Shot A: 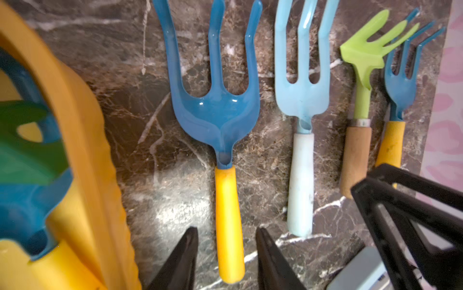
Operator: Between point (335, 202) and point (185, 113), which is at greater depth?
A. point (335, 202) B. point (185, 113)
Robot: A
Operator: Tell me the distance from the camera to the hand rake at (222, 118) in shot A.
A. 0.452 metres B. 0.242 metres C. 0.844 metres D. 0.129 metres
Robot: D
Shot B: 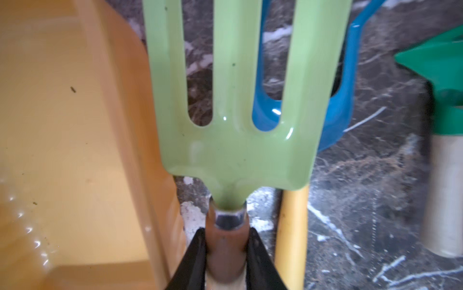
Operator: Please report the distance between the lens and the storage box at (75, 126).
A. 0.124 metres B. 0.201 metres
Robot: A
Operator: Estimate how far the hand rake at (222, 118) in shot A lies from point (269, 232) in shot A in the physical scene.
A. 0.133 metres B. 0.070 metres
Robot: A
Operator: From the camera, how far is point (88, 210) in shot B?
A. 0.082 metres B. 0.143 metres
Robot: B
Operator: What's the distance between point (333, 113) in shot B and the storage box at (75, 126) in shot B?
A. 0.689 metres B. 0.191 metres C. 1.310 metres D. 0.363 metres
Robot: B
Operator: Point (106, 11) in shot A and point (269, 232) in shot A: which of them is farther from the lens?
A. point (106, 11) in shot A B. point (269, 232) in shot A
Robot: B
